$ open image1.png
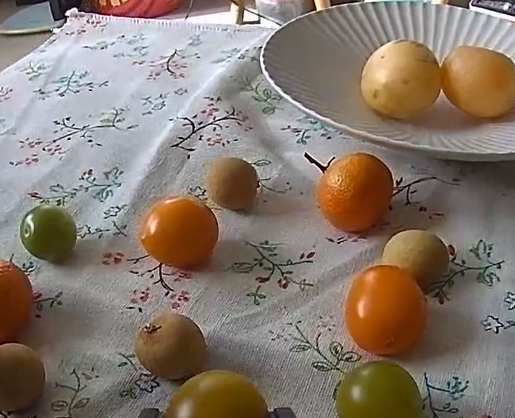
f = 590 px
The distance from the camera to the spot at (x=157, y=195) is 30 cm.
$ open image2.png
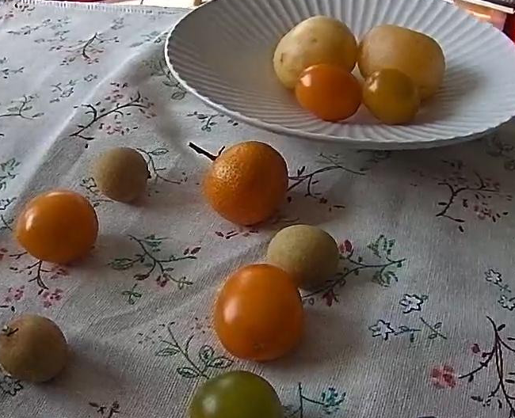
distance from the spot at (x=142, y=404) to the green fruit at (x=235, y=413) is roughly 4 cm
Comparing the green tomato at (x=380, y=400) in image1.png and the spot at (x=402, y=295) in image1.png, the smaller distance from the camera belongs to the green tomato at (x=380, y=400) in image1.png.
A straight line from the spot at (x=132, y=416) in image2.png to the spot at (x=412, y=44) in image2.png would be 24 cm long.
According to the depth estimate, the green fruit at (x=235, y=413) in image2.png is 17 cm from the camera.
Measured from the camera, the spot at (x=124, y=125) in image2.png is 32 cm away.
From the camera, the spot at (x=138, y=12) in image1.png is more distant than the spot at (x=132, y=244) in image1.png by 115 cm.
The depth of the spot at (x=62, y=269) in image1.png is 26 cm.
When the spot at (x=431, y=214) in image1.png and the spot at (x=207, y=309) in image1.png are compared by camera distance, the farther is the spot at (x=431, y=214) in image1.png.
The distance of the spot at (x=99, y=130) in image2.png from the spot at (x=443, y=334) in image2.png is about 21 cm.
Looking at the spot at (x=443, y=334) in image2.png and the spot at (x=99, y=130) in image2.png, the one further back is the spot at (x=99, y=130) in image2.png.
